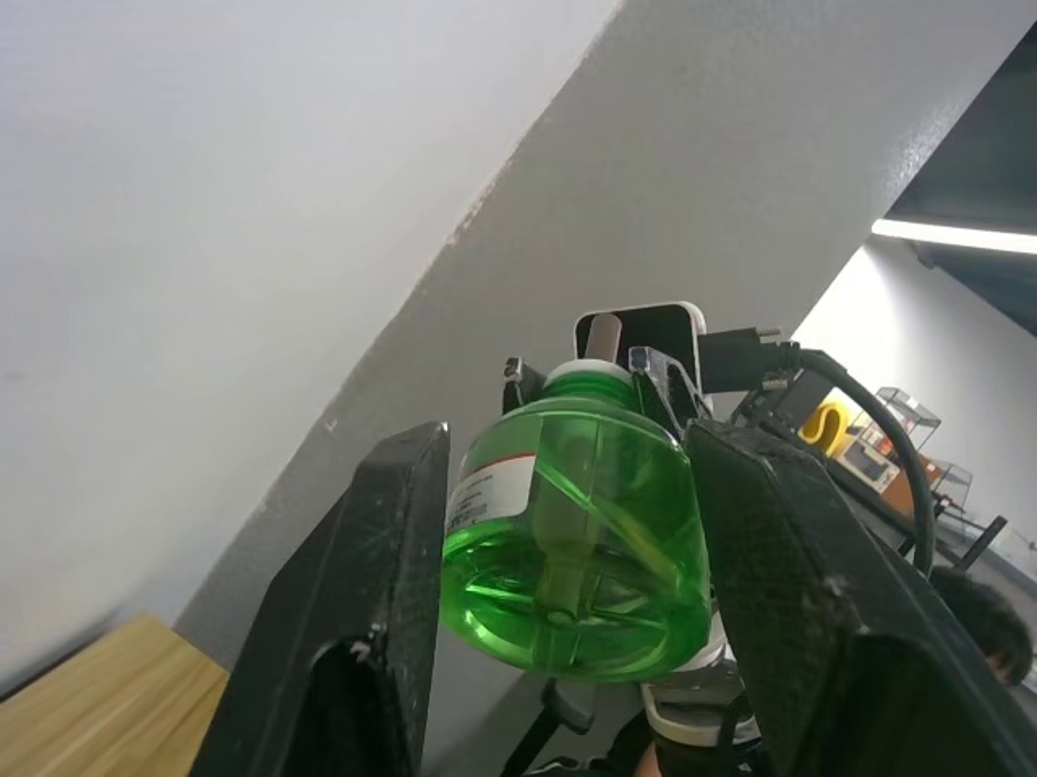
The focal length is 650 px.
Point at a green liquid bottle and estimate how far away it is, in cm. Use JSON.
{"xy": [577, 570], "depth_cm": 9.8}
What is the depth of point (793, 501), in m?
0.07
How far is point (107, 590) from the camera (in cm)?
45.8
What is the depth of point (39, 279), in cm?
21.7
